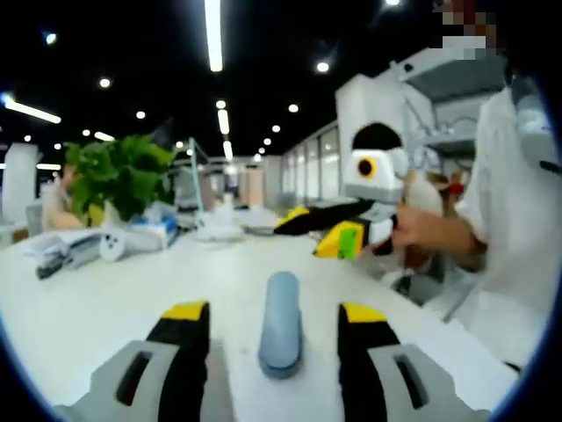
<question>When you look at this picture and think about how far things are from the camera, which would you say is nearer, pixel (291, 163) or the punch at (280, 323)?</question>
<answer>the punch at (280, 323)</answer>
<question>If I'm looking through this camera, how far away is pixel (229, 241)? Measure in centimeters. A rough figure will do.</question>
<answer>approx. 41 centimeters</answer>
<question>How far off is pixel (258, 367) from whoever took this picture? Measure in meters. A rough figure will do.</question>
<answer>approx. 0.10 meters</answer>
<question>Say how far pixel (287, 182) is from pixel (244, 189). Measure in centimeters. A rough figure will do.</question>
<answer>approx. 156 centimeters</answer>
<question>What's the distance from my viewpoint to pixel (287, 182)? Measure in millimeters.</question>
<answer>approx. 6301 millimeters</answer>
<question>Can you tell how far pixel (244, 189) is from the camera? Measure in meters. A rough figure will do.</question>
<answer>approx. 6.56 meters</answer>
